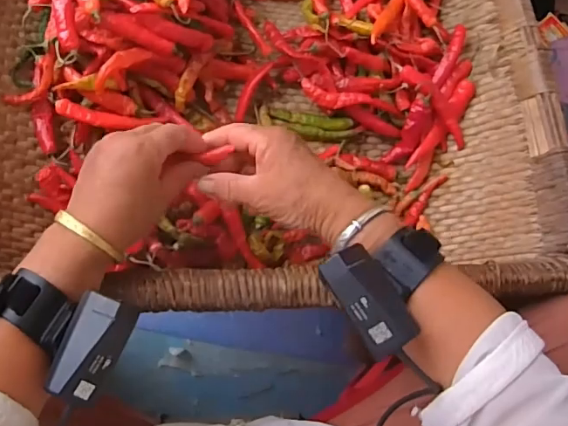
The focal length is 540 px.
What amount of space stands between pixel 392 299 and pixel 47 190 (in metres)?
0.308

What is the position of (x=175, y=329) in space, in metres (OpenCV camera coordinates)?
(-0.157, 0.176, 0.780)

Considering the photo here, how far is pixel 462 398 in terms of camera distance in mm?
315

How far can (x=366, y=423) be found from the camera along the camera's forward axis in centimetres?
45.8

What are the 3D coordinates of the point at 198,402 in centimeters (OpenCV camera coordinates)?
(-12.1, 28.7, 76.5)

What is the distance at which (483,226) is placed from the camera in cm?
50.3

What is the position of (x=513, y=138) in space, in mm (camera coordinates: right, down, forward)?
(230, -68, 499)

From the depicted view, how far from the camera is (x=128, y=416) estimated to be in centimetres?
45.2

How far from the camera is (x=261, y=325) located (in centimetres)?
81.1

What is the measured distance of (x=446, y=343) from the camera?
1.080 ft

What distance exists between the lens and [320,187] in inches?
14.22

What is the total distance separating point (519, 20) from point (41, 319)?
0.517m

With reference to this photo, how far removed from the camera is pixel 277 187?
367 millimetres

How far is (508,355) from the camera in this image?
0.999ft
